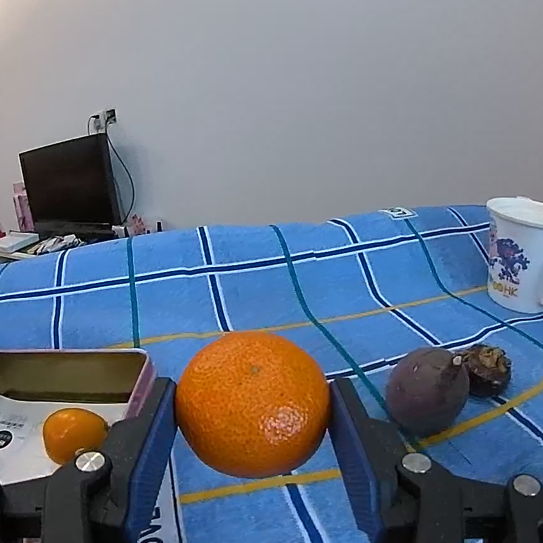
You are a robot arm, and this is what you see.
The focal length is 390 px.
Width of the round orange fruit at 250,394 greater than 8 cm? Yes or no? No
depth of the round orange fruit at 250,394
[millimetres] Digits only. 101
